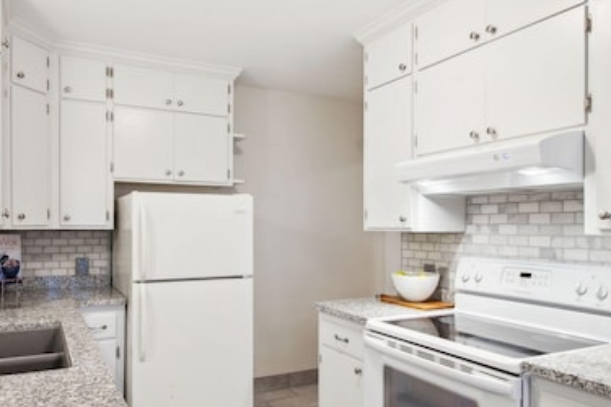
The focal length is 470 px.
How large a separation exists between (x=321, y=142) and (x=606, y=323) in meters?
2.68

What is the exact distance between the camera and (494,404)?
5.20 ft

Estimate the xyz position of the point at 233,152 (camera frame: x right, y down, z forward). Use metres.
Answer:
(-0.57, -0.40, 3.62)

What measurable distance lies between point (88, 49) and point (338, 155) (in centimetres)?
223

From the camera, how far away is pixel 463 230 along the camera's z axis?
266cm

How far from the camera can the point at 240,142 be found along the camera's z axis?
147 inches

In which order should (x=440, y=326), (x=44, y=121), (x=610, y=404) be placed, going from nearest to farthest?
(x=610, y=404)
(x=440, y=326)
(x=44, y=121)

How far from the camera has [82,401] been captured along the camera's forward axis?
1132 millimetres

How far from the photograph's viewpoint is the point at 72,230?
120 inches

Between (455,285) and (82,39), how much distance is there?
2.60 meters

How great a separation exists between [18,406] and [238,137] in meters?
2.69

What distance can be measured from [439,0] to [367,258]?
8.14 feet

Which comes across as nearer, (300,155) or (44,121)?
(44,121)

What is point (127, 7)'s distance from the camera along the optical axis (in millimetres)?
2382

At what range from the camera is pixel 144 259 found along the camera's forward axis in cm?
256

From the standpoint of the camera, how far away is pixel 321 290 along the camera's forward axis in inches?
161

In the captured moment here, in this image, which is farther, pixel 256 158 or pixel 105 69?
pixel 256 158

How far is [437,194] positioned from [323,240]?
170 cm

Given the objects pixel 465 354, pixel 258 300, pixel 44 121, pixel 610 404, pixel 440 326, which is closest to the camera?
pixel 610 404

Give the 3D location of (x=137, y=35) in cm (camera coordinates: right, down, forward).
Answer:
(-101, -100, 273)

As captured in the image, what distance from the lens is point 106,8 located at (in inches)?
94.0

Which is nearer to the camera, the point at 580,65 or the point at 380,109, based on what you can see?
the point at 580,65

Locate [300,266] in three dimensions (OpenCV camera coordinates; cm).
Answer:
(-6, 54, 399)
